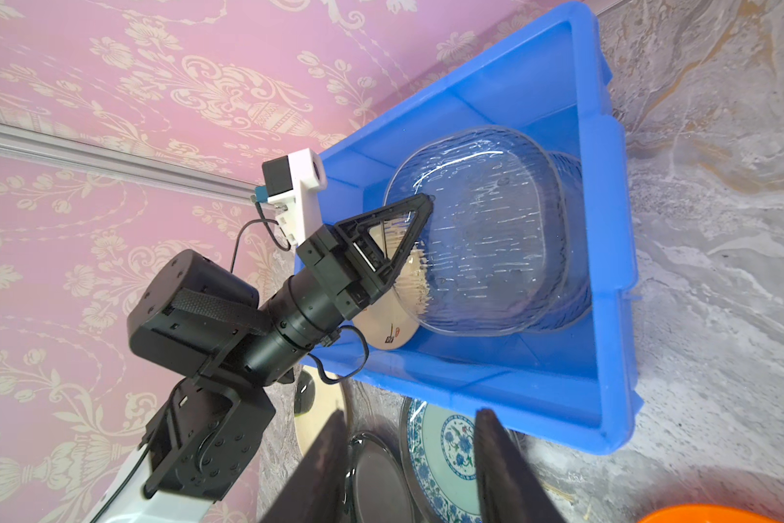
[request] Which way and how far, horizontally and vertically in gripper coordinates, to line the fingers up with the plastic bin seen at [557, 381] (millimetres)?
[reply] Right by 116 mm, down by 116 mm
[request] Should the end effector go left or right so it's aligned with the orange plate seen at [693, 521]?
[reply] Right
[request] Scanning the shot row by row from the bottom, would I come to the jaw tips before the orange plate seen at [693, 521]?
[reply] No
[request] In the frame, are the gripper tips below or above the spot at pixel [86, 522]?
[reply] Above
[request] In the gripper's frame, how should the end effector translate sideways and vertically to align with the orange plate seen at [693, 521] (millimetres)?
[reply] Right by 171 mm, down by 139 mm
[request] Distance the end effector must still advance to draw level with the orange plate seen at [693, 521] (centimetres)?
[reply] 4.5 cm
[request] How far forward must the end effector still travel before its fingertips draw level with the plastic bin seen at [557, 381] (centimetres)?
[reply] 12.2 cm
